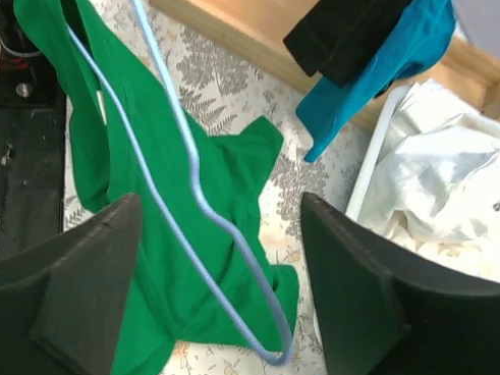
Teleop check — nudging the hand 7.4 cm forward, would it still be short of the green cloth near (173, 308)? Yes or no? no
Is the target, the green cloth, left or right of where the fingers are? left
